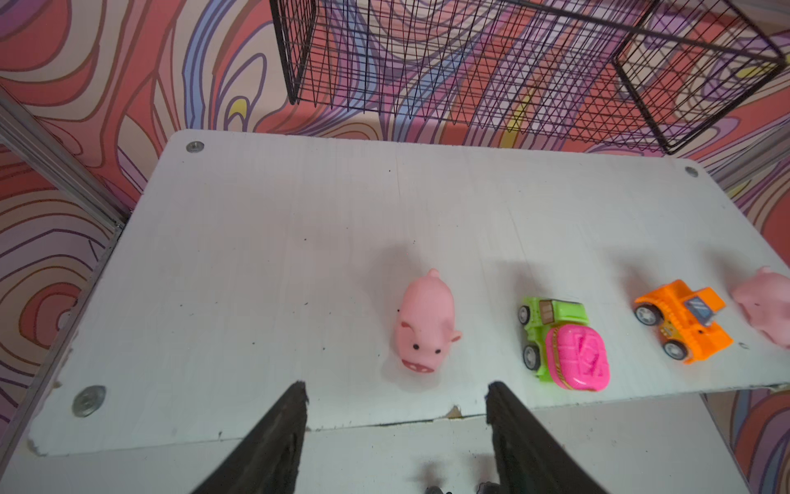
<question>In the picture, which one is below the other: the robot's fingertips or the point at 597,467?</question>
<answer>In the picture, the point at 597,467 is below the robot's fingertips.</answer>
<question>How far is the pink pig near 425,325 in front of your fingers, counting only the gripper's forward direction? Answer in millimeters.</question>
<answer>In the pointing direction, the distance still to close between the jaws and the pink pig near 425,325 is 45 millimeters.</answer>
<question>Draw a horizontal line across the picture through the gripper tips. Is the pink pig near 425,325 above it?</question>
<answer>Yes.</answer>
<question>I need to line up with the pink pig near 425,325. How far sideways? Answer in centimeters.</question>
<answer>The arm's lateral step to align the jaws with the pink pig near 425,325 is 1.4 centimeters right.</answer>
